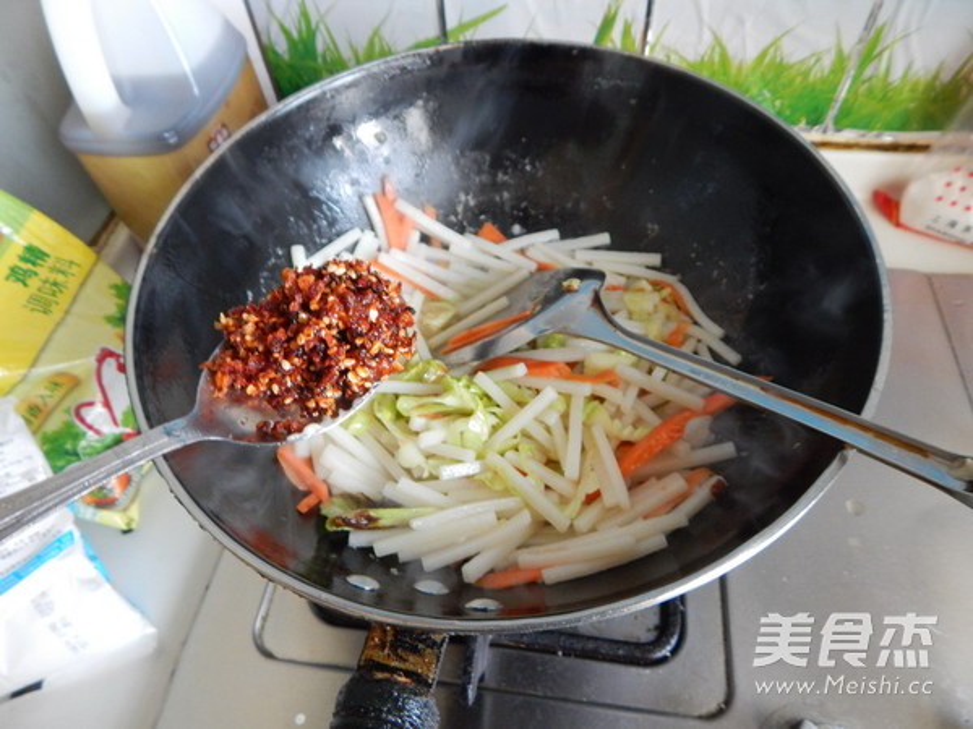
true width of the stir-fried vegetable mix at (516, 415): 8.2 in
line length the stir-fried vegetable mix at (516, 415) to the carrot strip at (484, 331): 1.9 in
